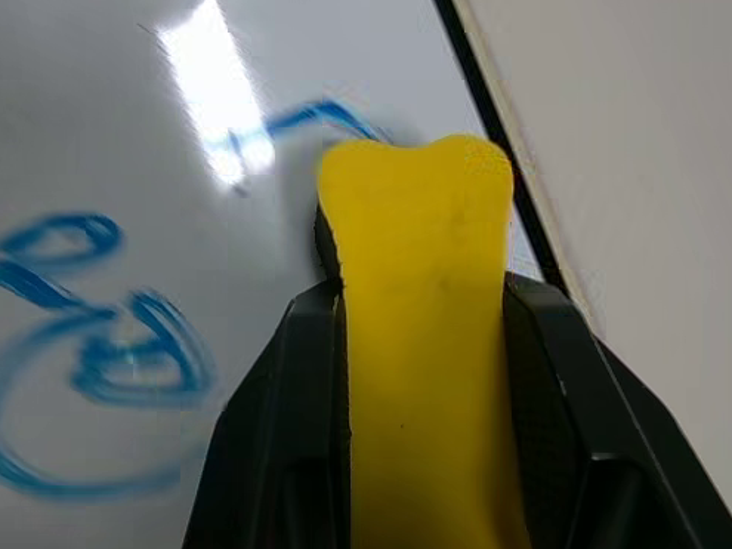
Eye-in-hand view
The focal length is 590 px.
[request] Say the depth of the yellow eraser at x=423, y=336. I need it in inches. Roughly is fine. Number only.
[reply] 3
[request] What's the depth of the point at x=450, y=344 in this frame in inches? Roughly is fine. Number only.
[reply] 3
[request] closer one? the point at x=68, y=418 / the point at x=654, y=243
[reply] point at x=68, y=418
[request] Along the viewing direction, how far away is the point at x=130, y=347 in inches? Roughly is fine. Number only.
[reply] 4
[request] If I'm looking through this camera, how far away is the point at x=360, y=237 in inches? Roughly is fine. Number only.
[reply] 4
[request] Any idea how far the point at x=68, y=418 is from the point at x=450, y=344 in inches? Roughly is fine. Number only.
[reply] 3
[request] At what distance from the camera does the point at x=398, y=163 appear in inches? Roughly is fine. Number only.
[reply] 4
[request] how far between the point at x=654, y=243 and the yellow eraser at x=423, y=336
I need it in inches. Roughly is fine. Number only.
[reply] 3
